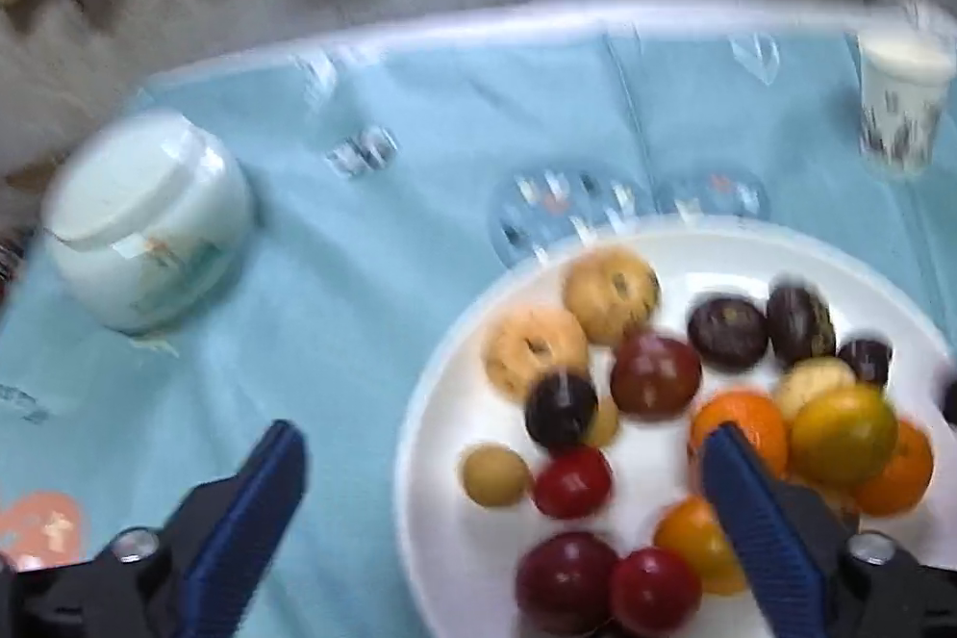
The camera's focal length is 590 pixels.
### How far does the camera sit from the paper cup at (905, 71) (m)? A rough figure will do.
~0.28 m

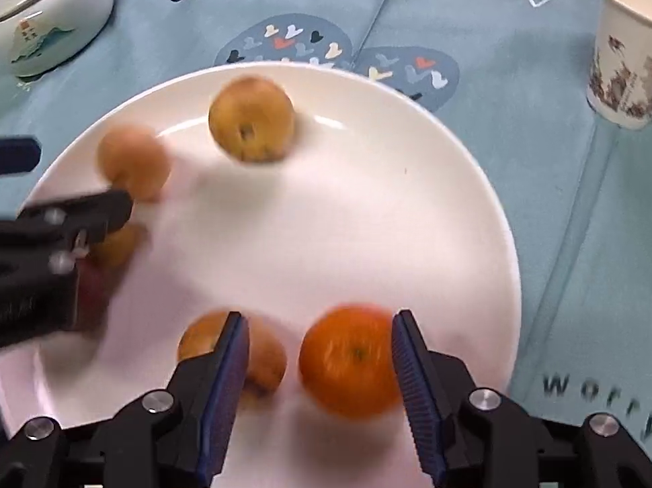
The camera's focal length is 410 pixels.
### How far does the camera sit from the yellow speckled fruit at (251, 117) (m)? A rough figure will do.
~0.21 m

